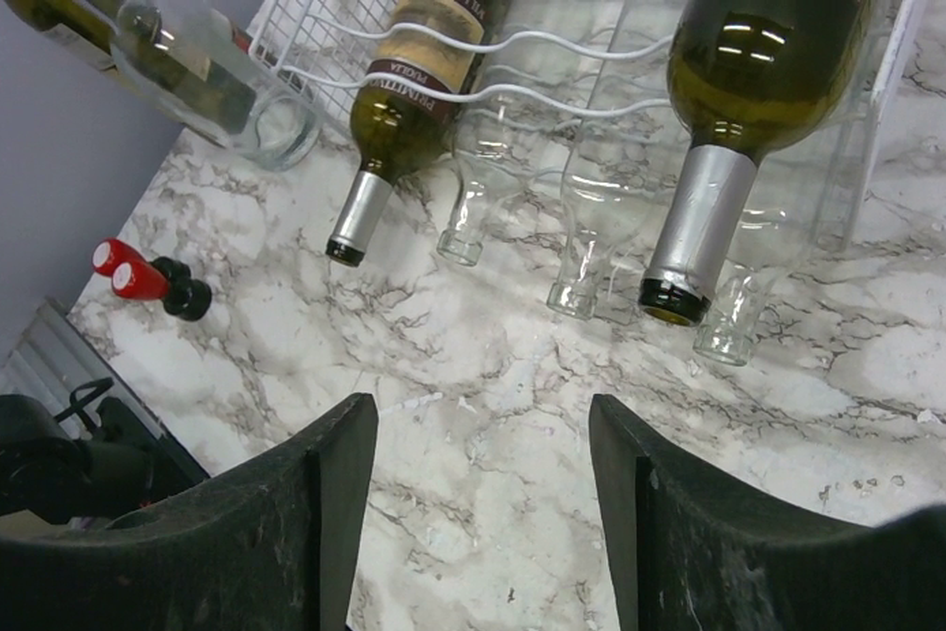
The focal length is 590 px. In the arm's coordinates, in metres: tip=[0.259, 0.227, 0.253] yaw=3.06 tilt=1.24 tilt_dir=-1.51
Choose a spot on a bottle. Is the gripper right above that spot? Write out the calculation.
Bottle: at (761, 62)
Where the gripper would land: (654, 483)
Gap right in the picture ≈ 0.083 m
Gap up in the picture ≈ 0.139 m
Picture right, in the arm's axes = (cos(yaw), sin(yaw)) = (cos(3.06), sin(3.06)) = (-0.997, 0.082)
Picture up, in the arm's axes = (-sin(yaw), cos(yaw)) = (-0.082, -0.997)
Move = gap right × picture right + gap up × picture up = 0.083 × (-0.997, 0.082) + 0.139 × (-0.082, -0.997) = (-0.094, -0.132) m
Goal = tip + move = (0.259, 0.227) + (-0.094, -0.132) = (0.165, 0.095) m
Distance to move = √((-0.094)² + (-0.132)²) = 0.162 m
Lined up (within 0.02 m)? 0.162 ≥ 0.02, so no
